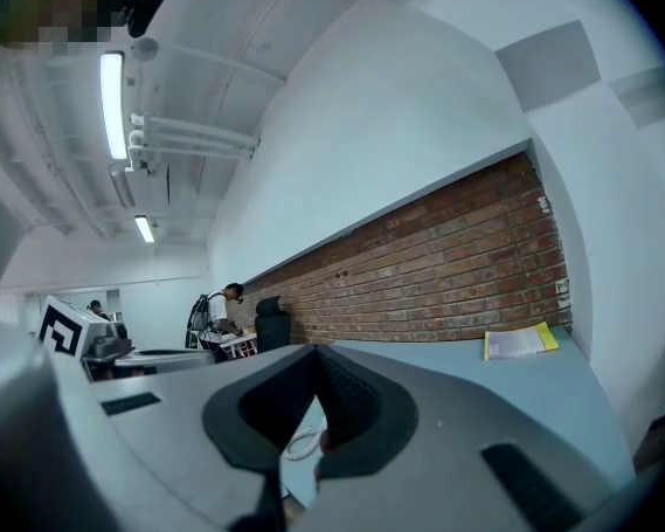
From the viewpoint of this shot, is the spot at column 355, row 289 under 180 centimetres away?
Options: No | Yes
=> Yes
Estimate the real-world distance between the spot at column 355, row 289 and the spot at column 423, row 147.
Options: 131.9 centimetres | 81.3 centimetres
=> 81.3 centimetres
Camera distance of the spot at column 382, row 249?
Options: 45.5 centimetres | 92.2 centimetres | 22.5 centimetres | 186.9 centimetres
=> 92.2 centimetres
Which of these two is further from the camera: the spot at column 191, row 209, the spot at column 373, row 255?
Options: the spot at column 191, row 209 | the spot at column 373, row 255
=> the spot at column 191, row 209
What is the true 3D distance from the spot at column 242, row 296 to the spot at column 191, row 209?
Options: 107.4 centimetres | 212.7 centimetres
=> 212.7 centimetres
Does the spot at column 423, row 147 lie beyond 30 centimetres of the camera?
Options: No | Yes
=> Yes
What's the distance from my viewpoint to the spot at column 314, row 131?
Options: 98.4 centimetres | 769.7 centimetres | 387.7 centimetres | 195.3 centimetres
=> 98.4 centimetres
